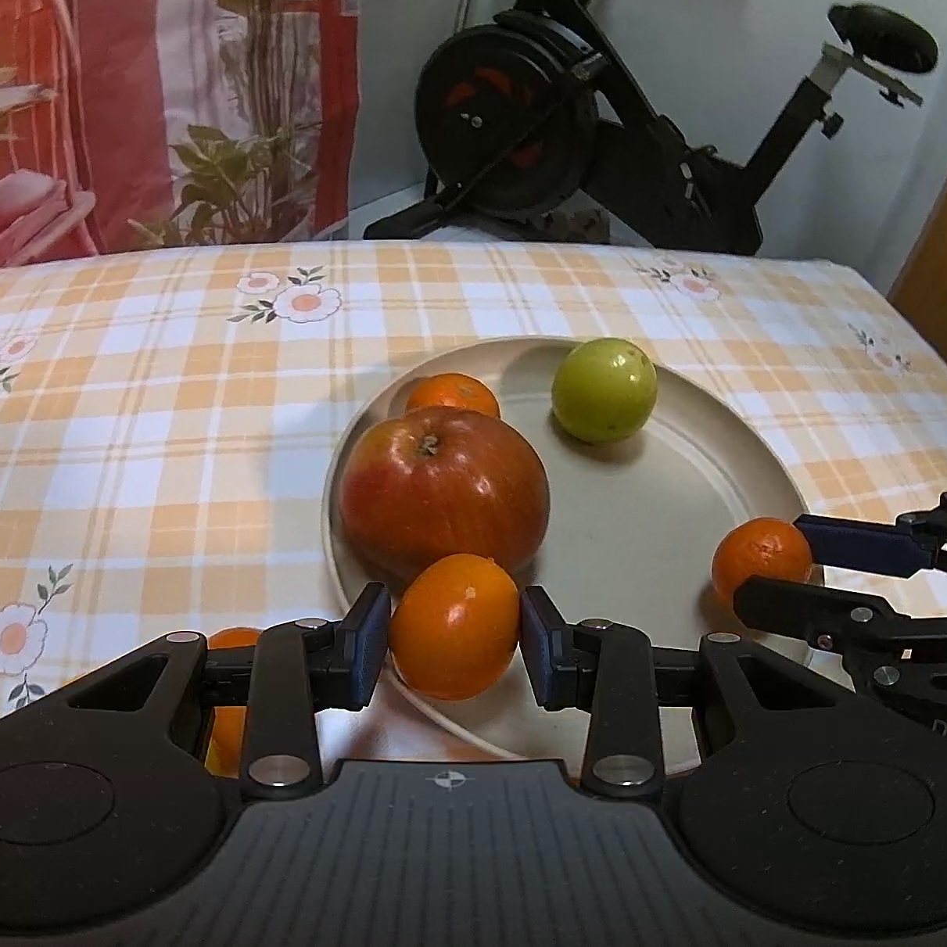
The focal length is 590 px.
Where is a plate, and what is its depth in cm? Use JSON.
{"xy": [643, 511], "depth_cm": 23.8}
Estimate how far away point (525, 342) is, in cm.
26.7
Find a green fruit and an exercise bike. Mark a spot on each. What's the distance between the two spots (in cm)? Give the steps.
Green fruit: at (604, 391), depth ≈ 23.5 cm
Exercise bike: at (512, 133), depth ≈ 113.8 cm
Offset across the image ≈ 69.3 cm
Depth offset = 113.8 - 23.5 = 90.3 cm
Straight-line distance = √(offset across the image² + depth offset²) = √(69.3² + 90.3²) = 113.8 cm
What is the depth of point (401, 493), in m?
0.172
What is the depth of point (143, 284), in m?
0.322
